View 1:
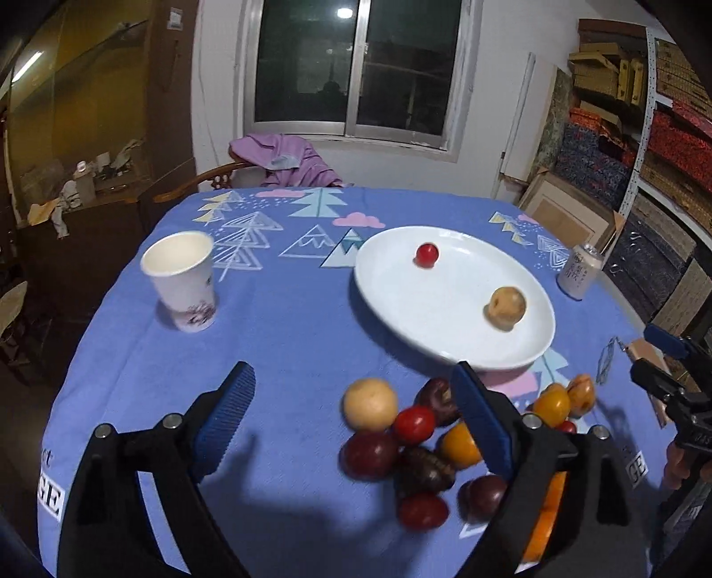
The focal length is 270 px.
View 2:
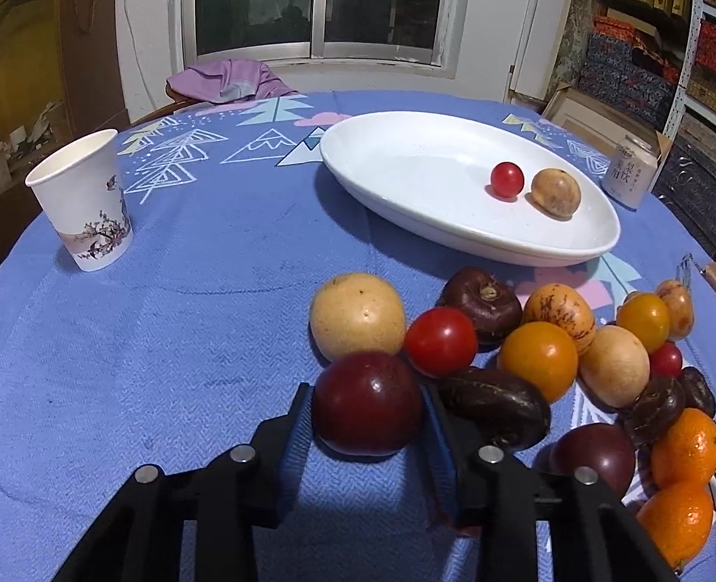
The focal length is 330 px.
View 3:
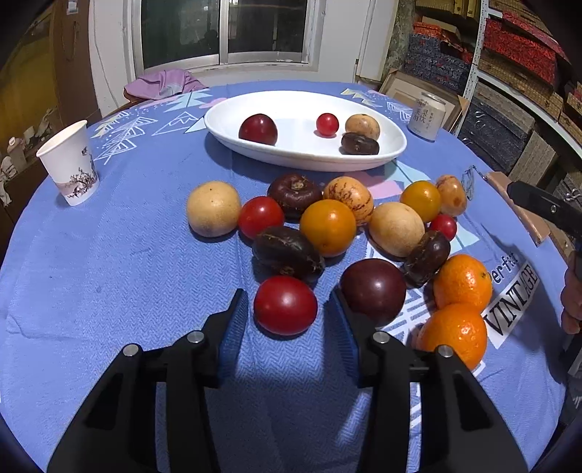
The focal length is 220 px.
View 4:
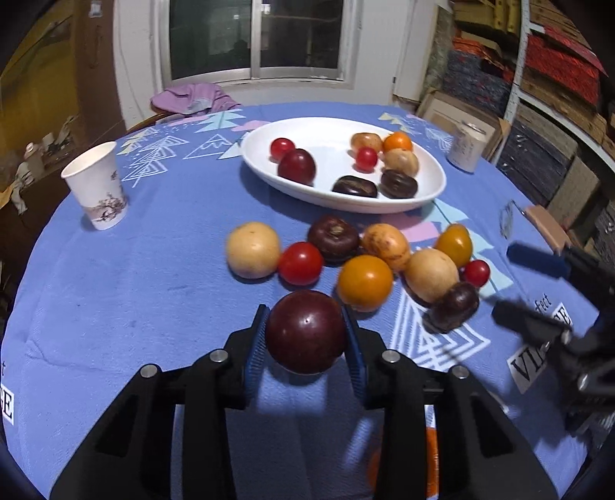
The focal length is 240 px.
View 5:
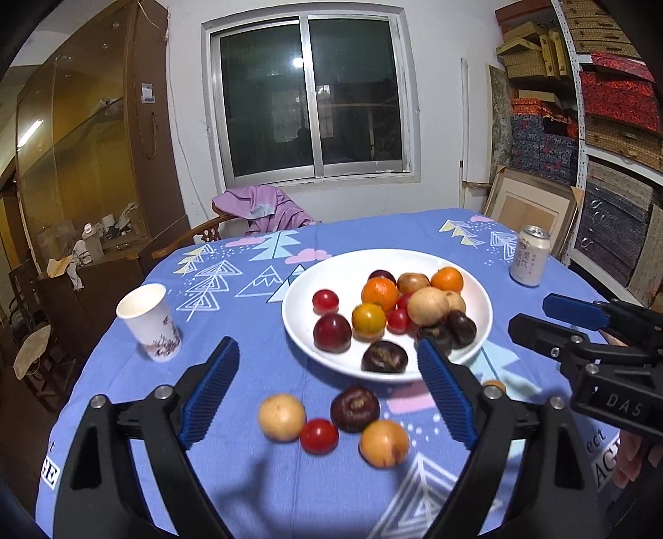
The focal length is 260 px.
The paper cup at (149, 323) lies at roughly 9.2 in from the camera.
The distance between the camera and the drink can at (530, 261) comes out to 12.2 in.
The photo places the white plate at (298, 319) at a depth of 11.6 in.
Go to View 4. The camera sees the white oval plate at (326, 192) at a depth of 7.2 in.
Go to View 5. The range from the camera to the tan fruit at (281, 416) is 7.1 in.
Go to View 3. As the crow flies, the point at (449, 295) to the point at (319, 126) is 9.2 in.
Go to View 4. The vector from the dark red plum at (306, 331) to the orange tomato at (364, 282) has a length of 2.3 in.
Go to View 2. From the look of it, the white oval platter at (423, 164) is 11.0 in from the camera.
